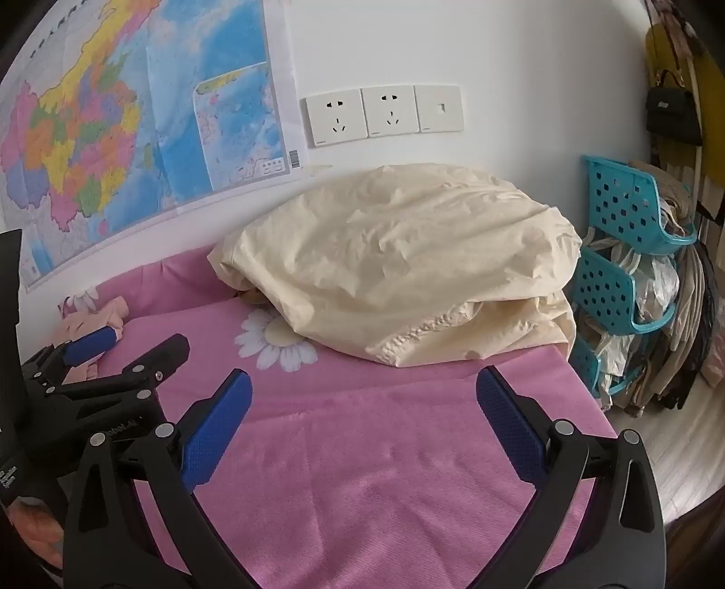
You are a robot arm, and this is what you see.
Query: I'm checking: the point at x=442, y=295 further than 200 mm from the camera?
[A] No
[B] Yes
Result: B
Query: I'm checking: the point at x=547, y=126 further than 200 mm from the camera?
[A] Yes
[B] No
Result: A
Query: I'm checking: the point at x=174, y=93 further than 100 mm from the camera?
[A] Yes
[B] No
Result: A
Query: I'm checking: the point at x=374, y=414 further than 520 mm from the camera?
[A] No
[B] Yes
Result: A
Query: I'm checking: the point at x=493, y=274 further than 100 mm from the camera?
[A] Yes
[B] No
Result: A
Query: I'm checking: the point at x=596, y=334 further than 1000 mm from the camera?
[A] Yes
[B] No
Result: B
